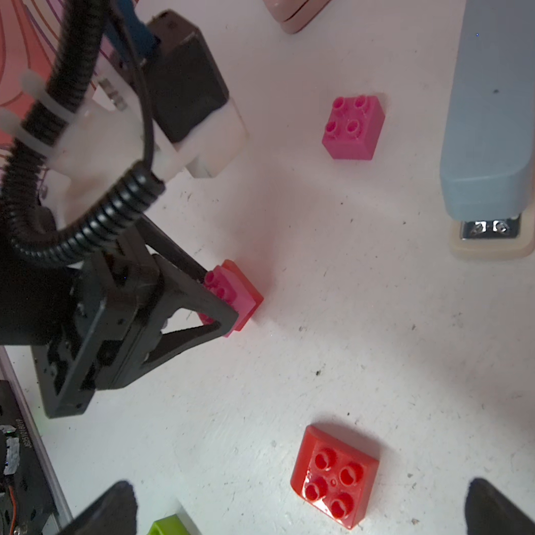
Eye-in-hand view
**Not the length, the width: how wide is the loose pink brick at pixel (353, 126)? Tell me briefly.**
Roughly 3.6 cm.

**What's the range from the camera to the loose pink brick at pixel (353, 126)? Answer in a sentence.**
It's roughly 23.0 cm from the lens.

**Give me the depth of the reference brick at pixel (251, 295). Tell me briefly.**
Close to 24.5 cm.

